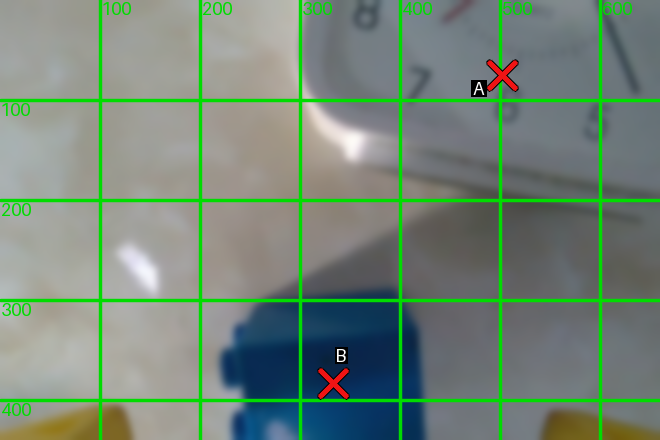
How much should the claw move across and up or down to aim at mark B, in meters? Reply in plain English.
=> 0.000 meters to the left and 0.007 meters up in the gripper's frame.
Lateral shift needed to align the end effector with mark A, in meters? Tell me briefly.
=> Should be 0.032 meters to the right.
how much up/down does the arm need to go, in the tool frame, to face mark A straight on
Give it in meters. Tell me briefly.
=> Just 0.066 meters up.
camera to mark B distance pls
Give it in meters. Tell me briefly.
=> Somewhere near 0.096 meters.
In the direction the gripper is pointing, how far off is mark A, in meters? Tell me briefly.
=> 0.026 meters.
